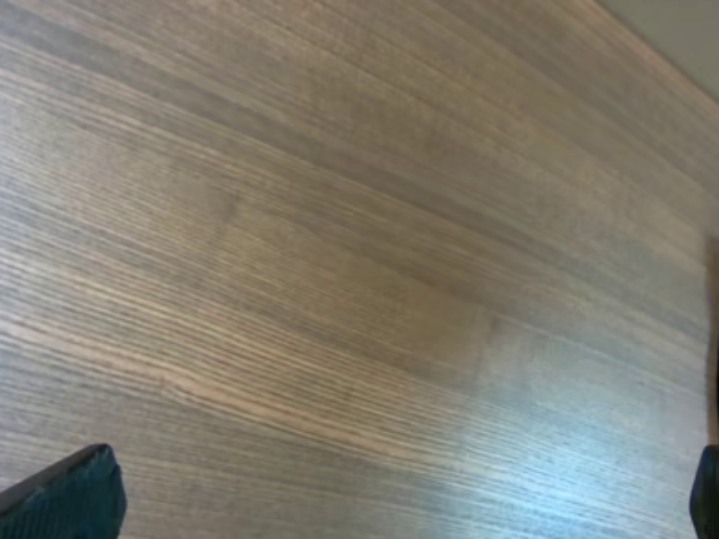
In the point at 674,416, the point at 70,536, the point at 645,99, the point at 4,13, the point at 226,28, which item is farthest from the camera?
the point at 645,99

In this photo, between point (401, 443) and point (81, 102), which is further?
point (401, 443)

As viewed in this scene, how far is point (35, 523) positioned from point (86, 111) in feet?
0.78

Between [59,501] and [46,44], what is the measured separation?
0.25 metres

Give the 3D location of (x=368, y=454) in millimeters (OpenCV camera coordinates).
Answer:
(5, 95, 306)

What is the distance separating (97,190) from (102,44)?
0.07 meters

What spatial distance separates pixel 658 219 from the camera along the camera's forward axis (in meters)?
0.44

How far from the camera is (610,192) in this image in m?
0.42

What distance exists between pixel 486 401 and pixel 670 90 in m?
0.33

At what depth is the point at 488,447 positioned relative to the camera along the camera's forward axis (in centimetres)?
33.9

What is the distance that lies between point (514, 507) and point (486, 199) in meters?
0.19

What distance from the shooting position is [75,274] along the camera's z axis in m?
0.26

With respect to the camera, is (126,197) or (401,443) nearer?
(126,197)

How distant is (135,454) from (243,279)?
3.53 inches

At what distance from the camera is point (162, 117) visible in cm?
29.0

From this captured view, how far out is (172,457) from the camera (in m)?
0.27

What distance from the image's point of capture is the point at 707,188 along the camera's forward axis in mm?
482

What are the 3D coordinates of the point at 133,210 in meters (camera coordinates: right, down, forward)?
(-0.102, -0.027, 0.277)

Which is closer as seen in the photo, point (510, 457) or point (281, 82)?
point (281, 82)

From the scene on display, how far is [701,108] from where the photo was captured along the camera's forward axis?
0.50 meters

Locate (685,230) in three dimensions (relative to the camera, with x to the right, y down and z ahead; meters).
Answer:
(0.266, -0.032, 0.458)

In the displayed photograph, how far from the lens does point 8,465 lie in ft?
0.79

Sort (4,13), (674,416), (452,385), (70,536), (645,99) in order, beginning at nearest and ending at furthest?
(70,536)
(4,13)
(452,385)
(674,416)
(645,99)
